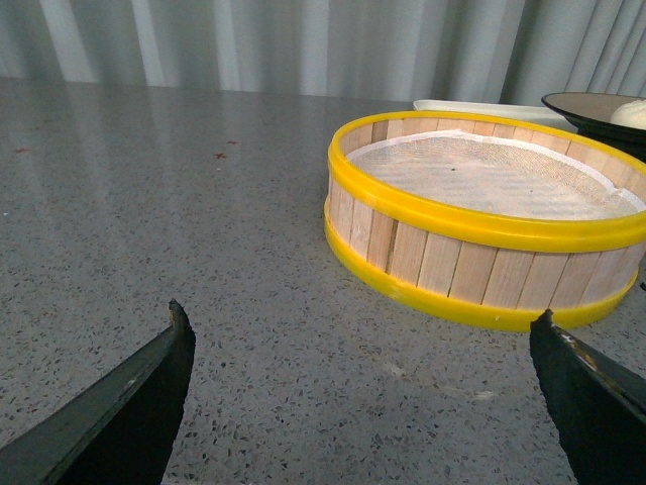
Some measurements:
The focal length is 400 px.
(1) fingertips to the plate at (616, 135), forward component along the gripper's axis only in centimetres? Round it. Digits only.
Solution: 29
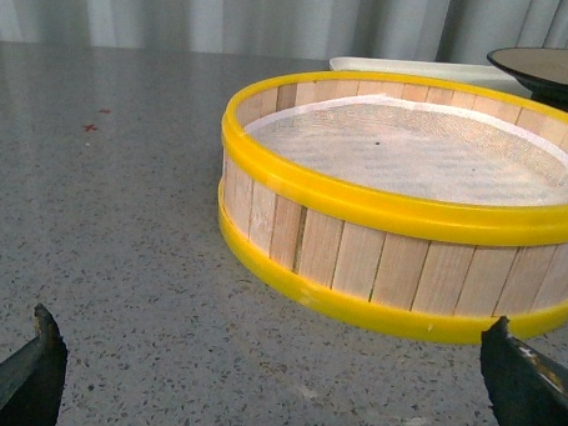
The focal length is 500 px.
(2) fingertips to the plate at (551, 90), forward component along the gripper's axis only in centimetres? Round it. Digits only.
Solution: 31
